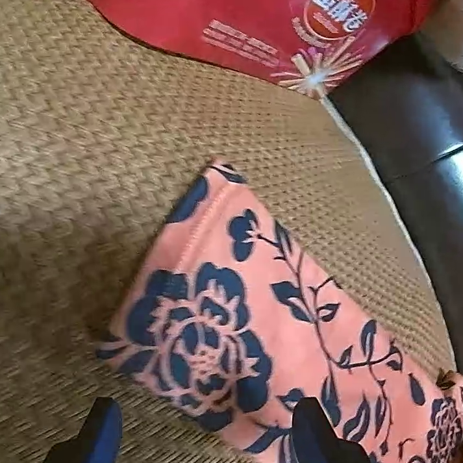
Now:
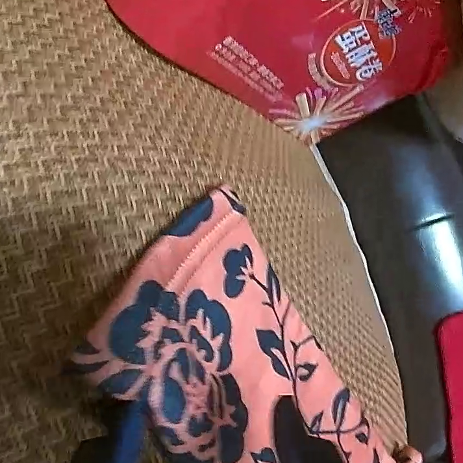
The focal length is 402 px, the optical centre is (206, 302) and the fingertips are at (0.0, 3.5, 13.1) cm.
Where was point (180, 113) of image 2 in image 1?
[185, 95]
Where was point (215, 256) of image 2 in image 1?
[219, 228]
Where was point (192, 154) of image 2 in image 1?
[201, 129]
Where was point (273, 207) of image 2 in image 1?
[286, 162]
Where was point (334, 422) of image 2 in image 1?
[364, 354]
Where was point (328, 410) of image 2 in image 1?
[356, 344]
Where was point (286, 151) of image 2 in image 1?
[295, 109]
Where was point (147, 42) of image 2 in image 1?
[144, 40]
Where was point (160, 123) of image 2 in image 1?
[168, 108]
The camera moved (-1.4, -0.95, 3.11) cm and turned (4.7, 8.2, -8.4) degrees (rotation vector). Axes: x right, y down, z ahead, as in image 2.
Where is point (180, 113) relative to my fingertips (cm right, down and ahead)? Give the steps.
Match in image 1: (185, 95)
Lens distortion: too large to triangulate
Depth ~ 19.4 cm
Right of the camera ~ -1.3 cm
Down from the camera ~ -9.9 cm
Offset = (right, down, depth) - fingertips = (-1.3, -9.9, 19.4) - (0.0, 3.5, 13.1) = (-1.3, -13.4, 6.3) cm
Is that point where the fingertips would close? no
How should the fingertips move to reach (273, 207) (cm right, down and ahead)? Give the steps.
Match in image 1: (286, 162)
Lens distortion: too large to triangulate
Depth ~ 24.3 cm
Right of the camera ~ 4.2 cm
Down from the camera ~ -5.9 cm
Offset = (right, down, depth) - fingertips = (4.2, -5.9, 24.3) - (0.0, 3.5, 13.1) = (4.2, -9.4, 11.2) cm
Is that point where the fingertips would close? no
